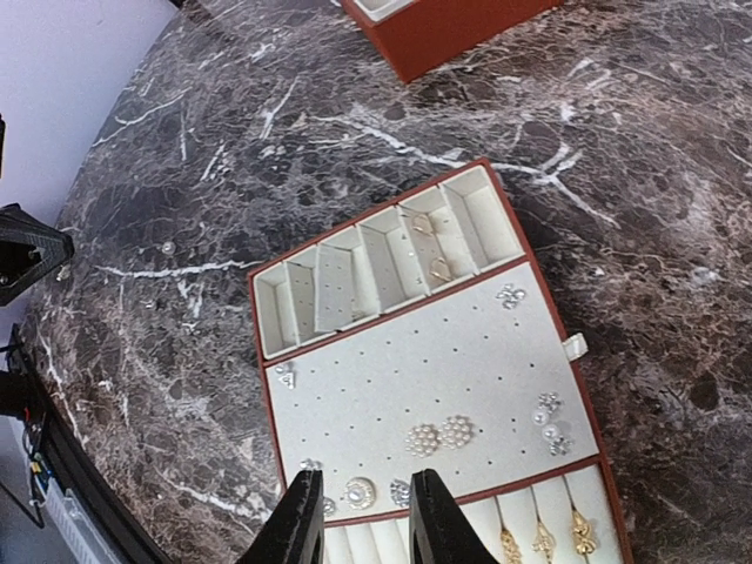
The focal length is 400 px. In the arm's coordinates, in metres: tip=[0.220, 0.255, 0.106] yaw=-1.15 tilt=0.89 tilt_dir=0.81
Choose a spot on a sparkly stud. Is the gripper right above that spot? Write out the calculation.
Sparkly stud: at (358, 490)
Going straight down, the gripper lands at: (442, 461)
Error right in the image ≈ -0.039 m
Error up in the image ≈ -0.014 m
Image right, in the arm's axes = (cos(yaw), sin(yaw)) = (cos(-1.15), sin(-1.15)) = (0.408, -0.913)
Image up, in the arm's axes = (-sin(yaw), cos(yaw)) = (0.913, 0.408)
Move = error right × image right + error up × image up = -0.039 × (0.408, -0.913) + (-0.014) × (0.913, 0.408) = (-0.029, 0.030) m
Target = tip + move = (0.220, 0.255) + (-0.029, 0.030) = (0.191, 0.285) m
Length of the move = √((-0.029)² + 0.030²) = 0.042 m
Lined up (within 0.02 m)? 0.042 ≥ 0.02, so no
